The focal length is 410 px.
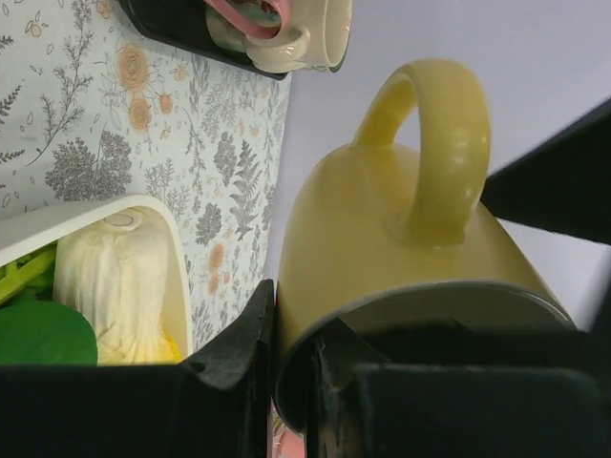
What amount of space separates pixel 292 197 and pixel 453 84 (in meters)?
0.65

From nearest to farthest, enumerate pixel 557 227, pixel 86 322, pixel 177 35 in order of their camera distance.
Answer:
1. pixel 557 227
2. pixel 86 322
3. pixel 177 35

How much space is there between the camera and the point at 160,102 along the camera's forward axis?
1.330 ft

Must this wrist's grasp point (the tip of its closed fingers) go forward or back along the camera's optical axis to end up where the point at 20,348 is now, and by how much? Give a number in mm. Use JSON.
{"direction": "forward", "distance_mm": 82}

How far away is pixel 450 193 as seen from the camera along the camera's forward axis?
89mm

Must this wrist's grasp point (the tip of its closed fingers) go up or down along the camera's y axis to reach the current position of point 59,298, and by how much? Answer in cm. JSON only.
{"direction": "down", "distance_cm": 2.9}

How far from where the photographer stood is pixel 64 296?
28.2 cm

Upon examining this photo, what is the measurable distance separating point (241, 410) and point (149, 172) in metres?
0.40

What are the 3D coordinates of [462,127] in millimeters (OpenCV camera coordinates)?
(32, -20, 84)

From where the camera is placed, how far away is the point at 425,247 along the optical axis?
0.322ft

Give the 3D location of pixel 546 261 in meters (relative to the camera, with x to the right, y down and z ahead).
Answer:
(0.347, 0.048, 0.602)

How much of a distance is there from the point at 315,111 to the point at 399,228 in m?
0.62

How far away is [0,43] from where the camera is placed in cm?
25.4

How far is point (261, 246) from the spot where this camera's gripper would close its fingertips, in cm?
58.2

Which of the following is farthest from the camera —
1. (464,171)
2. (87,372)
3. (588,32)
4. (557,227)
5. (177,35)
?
(588,32)

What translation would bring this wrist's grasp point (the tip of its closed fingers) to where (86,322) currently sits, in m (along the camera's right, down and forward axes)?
(-0.135, 0.040, 0.110)

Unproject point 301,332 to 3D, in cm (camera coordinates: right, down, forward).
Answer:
(-0.1, 2.4, 9.4)

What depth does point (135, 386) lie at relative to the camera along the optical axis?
3.2cm

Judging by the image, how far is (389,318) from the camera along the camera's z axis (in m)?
0.13

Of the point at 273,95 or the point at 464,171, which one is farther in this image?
the point at 273,95

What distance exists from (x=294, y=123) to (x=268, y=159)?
8.7 cm

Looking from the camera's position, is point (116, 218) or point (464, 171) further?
point (116, 218)

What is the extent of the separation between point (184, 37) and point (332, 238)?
1.237 feet

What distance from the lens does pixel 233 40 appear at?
1.456 ft

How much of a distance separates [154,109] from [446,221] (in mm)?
371

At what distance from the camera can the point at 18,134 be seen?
27.7cm
